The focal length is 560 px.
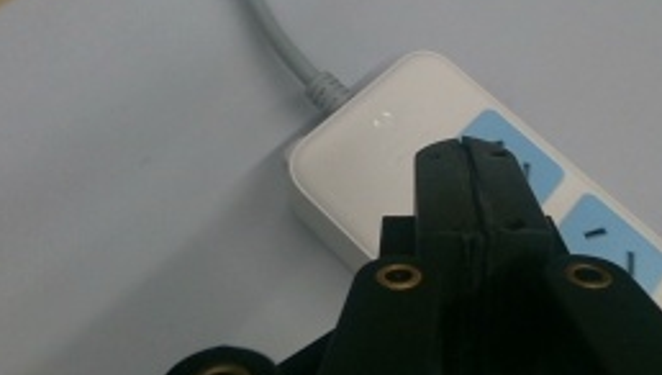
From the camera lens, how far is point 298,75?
0.200m

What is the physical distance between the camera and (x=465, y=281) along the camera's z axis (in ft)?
0.253

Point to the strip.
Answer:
(404, 142)

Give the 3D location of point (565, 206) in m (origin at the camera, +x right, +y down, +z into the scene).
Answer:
(0.074, 0.006, 0.168)

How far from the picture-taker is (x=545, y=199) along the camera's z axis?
0.169 m

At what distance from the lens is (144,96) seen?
20.8cm

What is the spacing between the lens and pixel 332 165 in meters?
0.170

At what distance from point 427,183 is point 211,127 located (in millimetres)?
130

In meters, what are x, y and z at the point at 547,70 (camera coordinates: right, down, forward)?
(0.092, -0.049, 0.224)

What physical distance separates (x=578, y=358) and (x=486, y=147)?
0.171ft

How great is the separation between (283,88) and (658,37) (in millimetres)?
172

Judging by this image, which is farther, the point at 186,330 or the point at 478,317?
the point at 186,330

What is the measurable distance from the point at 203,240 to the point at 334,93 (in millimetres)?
64

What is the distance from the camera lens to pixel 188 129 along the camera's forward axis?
0.204 meters

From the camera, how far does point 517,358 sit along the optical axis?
3.11 inches

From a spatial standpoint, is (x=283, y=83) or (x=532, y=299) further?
(x=283, y=83)

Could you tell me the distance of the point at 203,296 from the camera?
0.183 meters

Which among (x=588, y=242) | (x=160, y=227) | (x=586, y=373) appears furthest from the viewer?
(x=160, y=227)
